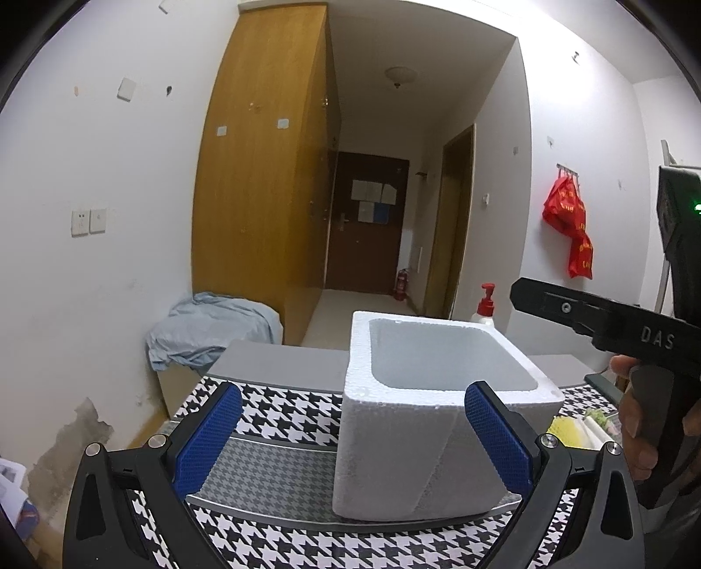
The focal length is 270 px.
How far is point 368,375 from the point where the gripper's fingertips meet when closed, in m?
0.057

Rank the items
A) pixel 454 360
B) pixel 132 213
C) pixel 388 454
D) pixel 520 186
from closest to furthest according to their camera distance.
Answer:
pixel 388 454
pixel 454 360
pixel 132 213
pixel 520 186

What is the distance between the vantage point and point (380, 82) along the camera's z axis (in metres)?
2.075

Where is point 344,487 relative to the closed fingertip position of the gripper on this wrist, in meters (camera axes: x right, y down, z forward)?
(-0.007, 0.114, 0.053)

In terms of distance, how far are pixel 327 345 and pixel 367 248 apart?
79.90 inches

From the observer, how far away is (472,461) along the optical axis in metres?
0.170

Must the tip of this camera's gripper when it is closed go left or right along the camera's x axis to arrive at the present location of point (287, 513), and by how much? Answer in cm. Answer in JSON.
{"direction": "left", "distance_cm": 6.4}

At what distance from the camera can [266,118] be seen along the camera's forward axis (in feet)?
3.732

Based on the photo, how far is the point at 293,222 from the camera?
1448 mm

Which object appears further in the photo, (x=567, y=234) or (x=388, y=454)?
(x=567, y=234)

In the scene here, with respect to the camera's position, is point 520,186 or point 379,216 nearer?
point 520,186

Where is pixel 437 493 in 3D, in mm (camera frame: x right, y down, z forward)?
(73, 164, 184)

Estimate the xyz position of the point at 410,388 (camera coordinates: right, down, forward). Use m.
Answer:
(0.074, 0.107, 0.329)

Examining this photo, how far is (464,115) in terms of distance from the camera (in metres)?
1.928

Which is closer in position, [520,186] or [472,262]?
[520,186]

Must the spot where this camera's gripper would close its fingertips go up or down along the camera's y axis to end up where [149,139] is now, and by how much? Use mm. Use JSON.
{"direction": "up", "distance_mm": 743}

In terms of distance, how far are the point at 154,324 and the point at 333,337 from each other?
5.264 ft

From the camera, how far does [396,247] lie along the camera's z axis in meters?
3.857

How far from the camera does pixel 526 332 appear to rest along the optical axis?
138.4 centimetres

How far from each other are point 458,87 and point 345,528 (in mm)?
2994

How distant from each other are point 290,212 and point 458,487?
1.364m

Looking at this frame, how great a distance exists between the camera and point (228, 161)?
1.201 metres

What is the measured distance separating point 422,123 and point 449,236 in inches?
71.17

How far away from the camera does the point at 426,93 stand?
2124mm

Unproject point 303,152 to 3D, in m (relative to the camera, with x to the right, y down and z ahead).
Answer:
(-0.283, -0.877, 1.369)

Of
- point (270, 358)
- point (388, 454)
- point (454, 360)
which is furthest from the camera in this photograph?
point (270, 358)

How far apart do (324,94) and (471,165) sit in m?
1.315
